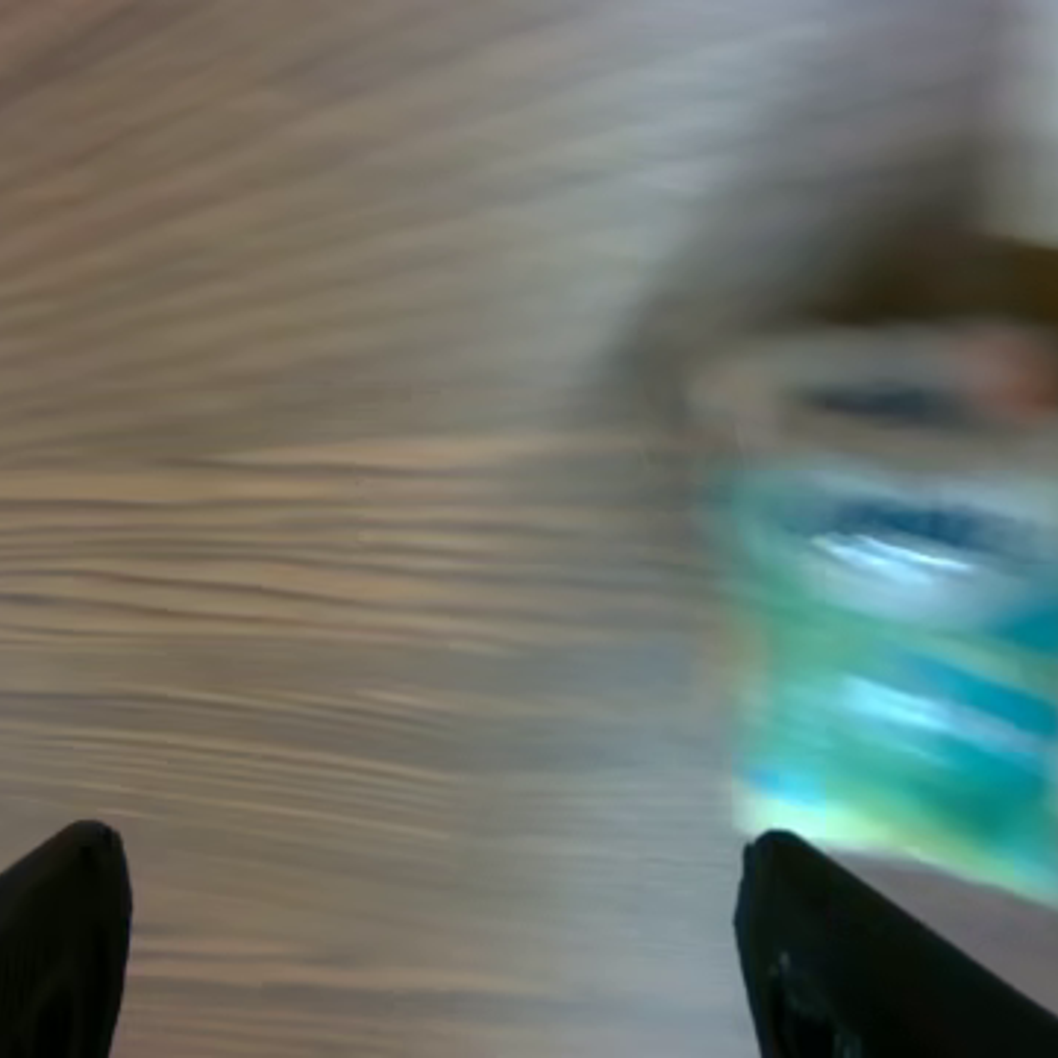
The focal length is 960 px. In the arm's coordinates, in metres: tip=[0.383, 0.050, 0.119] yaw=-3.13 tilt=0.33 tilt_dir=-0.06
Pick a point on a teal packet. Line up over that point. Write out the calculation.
Teal packet: pixel (915, 504)
Where the gripper would land: (635, 471)
Gap right in the image ~ 0.049 m
Gap up in the image ~ 0.013 m, ignoring height (the point only appears below the landing spot because of the viewpoint)
Image right, in the arm's axes = (cos(yaw), sin(yaw)) = (cos(-3.13), sin(-3.13)) = (-1.000, -0.012)
Image up, in the arm's axes = (-sin(yaw), cos(yaw)) = (0.012, -1.000)
Move = gap right * image right + gap up * image up = 0.049 * (-1.000, -0.012) + 0.013 * (0.012, -1.000) = (-0.049, -0.014) m
Target = tip + move = (0.383, 0.050) + (-0.049, -0.014) = (0.334, 0.036) m
Length of the move = sqrt((-0.049)**2 + (-0.014)**2) = 0.051 m
Lined up already (within 0.02 m)? 0.051 >= 0.02, so no
